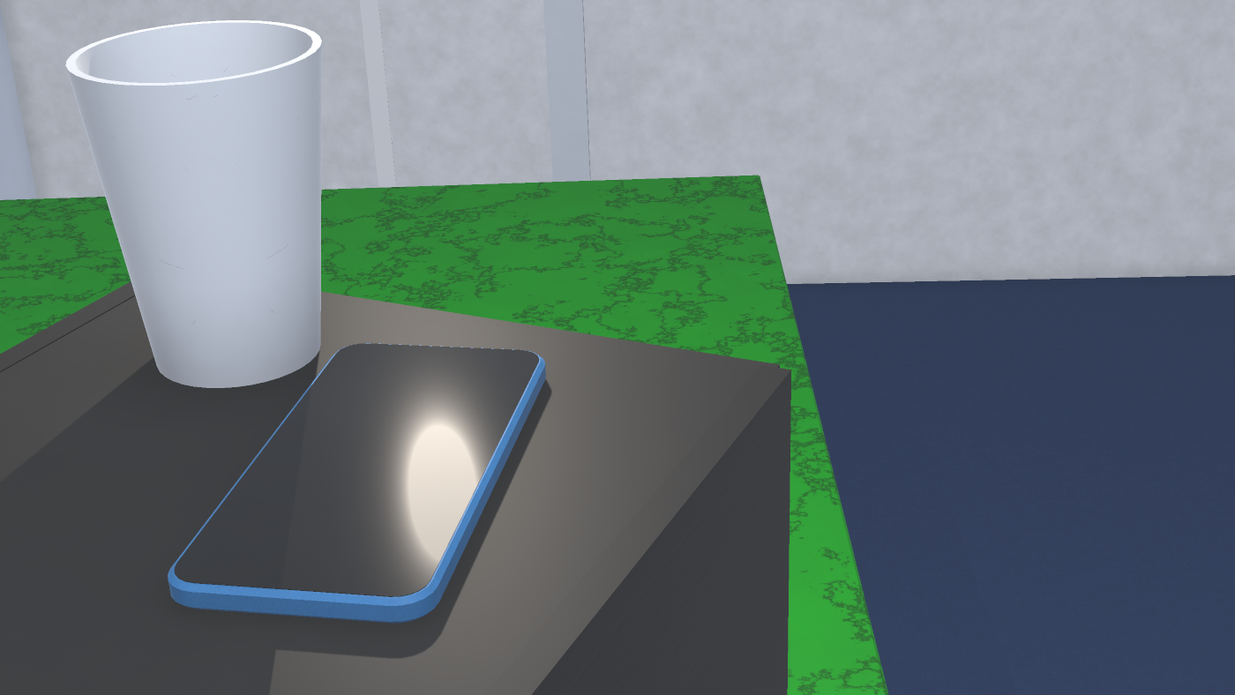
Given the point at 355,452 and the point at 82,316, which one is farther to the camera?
the point at 82,316

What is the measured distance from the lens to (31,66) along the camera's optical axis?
3715mm

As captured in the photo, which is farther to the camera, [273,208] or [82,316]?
[82,316]

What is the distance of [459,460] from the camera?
1.648ft

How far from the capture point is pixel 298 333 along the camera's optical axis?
0.578 m

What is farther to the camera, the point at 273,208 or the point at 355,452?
the point at 273,208

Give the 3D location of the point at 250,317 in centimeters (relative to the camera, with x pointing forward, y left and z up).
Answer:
(56.1, 12.6, 1.0)

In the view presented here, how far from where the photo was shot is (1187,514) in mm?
2884

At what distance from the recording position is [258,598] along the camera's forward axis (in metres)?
0.441

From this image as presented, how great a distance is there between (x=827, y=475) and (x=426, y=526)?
722 mm

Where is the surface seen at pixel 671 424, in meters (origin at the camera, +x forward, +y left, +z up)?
(0.537, -0.018, -0.025)

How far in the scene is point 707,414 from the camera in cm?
54.3

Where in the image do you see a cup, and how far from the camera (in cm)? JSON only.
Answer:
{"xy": [213, 190], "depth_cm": 53.4}

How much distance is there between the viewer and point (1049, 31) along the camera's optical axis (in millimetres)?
3612

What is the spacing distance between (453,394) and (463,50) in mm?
3213

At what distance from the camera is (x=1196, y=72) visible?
3.641 m

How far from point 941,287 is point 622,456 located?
3409 millimetres

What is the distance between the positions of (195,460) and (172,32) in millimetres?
162
